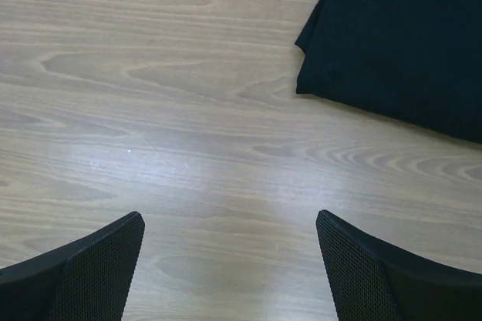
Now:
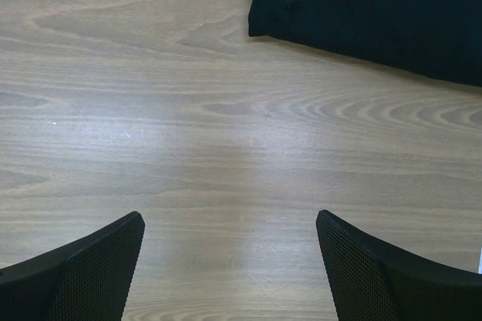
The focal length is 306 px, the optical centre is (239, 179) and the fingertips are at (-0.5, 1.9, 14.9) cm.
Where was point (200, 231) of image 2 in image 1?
[239, 255]
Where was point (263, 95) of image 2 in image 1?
[304, 141]
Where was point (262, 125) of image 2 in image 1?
[301, 166]
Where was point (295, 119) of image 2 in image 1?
[331, 164]
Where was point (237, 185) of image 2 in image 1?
[275, 217]
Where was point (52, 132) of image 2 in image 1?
[126, 158]
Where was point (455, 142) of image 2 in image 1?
[479, 197]
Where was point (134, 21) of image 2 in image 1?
[204, 76]
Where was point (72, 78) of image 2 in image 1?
[148, 116]
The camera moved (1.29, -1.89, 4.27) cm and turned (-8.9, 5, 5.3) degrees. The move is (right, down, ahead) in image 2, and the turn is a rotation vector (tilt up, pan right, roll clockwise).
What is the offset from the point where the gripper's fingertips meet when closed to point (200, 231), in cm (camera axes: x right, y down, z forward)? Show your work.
Match in image 1: (239, 255)
Lens distortion: small
Without the rotation = (239, 255) rotated by (8.9, -5, -5.3) degrees = (217, 207)
Shift in y = 207 − 231 = -24 px
Pixels from centre = 207 − 179 = 28 px
Depth = (focal length × move down − pixels from centre × move ahead) / shift = (306 × (-1.89) − 28 × 4.27) / (-24) = (-578.34 − 119.56) / (-24) = -697.9 / (-24) = 29.1 cm
Right of the camera = (x − centre x) × depth / focal length = (200 − 239) × 29.1 / 306 = -3.7 cm
Down from the camera = (y − centre y) × depth / focal length = (231 − 179) × 29.1 / 306 = 4.9 cm
Offset = (right, down, depth) − fingertips = (-3.7, 4.9, 29.1) − (-0.5, 1.9, 14.9) = (-3.2, 3.0, 14.2) cm
Is that point where the fingertips would close? no
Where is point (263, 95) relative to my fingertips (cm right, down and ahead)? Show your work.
Match in image 1: (304, 141)
Lens distortion: small
Without the rotation = (304, 141) rotated by (8.9, -5, -5.3) degrees = (272, 88)
Shift in x = 272 − 263 = 9 px, too small to triangulate
Estimated depth ≈ 28.2 cm
Right of the camera = (x − centre x) × depth / focal length = (263 − 239) × 28.2 / 306 = 2.2 cm
Down from the camera = (y − centre y) × depth / focal length = (95 − 179) × 28.2 / 306 = -7.7 cm
Offset = (right, down, depth) − fingertips = (2.2, -7.7, 28.2) − (-0.5, 1.9, 14.9) = (2.7, -9.6, 13.3) cm
Is that point where the fingertips would close? no
